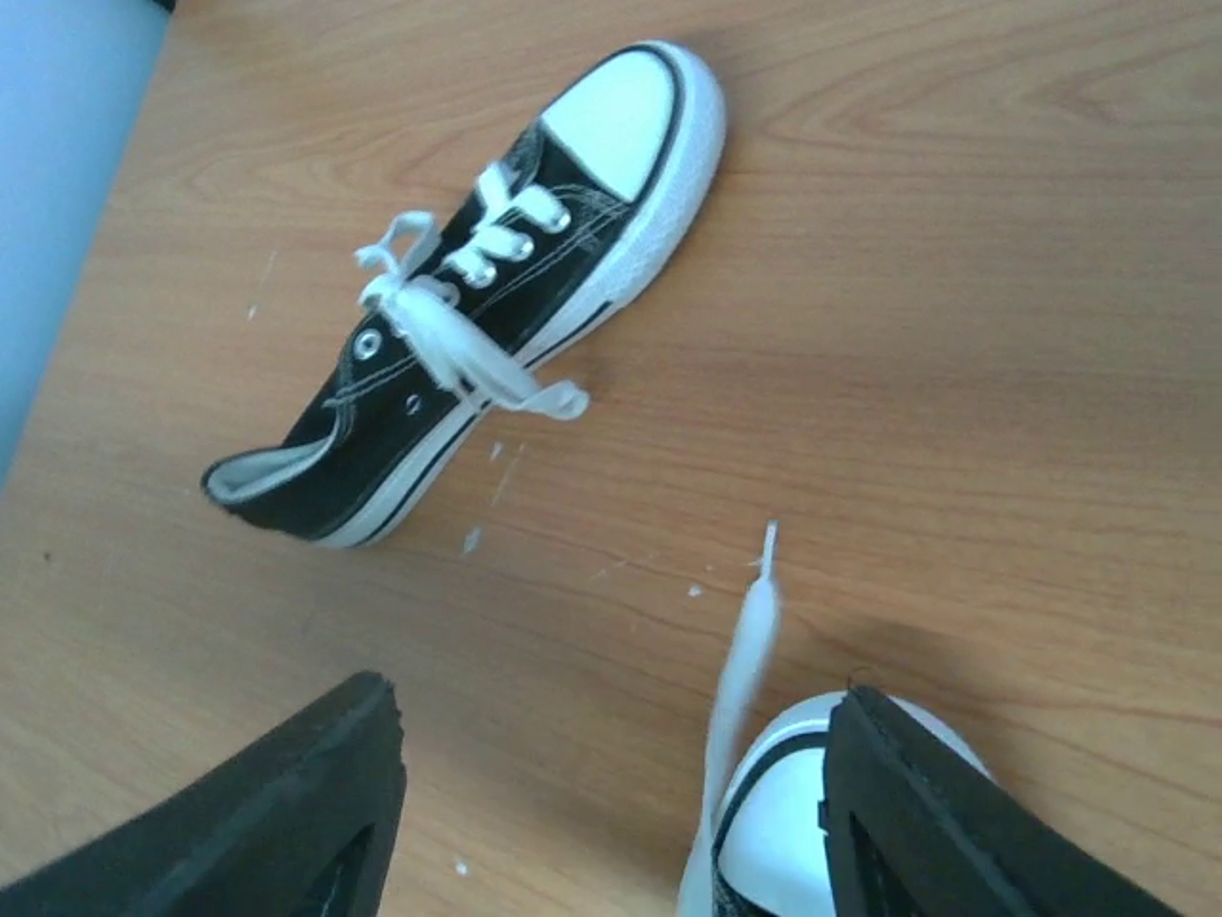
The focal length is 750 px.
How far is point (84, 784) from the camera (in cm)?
39.9
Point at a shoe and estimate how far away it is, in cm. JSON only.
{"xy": [575, 220], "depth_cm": 26.9}
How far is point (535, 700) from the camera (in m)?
0.28
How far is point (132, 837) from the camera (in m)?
0.06
